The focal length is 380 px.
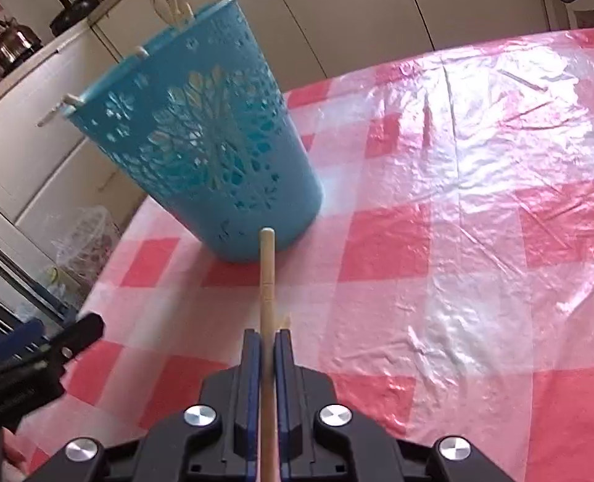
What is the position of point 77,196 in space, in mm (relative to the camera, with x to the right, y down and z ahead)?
(-768, -163, 1168)

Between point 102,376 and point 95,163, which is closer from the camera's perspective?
point 102,376

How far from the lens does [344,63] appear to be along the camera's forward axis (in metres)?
1.124

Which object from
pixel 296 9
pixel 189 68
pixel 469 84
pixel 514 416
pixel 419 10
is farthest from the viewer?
pixel 296 9

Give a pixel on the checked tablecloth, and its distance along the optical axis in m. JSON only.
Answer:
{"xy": [544, 269], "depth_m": 0.163}

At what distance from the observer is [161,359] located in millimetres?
244

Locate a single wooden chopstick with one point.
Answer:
(268, 287)

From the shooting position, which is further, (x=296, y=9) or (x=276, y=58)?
(x=276, y=58)

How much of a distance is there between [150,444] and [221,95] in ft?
0.568

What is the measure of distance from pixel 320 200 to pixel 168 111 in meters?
0.136

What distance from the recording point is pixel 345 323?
0.664ft

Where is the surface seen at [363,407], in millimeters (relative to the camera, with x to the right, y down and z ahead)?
(32, 78, 165)

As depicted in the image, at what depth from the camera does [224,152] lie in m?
0.208

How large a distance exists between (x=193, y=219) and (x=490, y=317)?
187 millimetres

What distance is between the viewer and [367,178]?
0.900ft

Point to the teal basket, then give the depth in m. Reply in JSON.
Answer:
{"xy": [199, 145], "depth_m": 0.199}

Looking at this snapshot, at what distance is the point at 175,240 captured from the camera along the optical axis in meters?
0.342

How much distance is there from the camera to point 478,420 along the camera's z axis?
134mm

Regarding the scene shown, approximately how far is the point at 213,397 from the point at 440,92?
0.312m

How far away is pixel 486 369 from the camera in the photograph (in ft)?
0.486
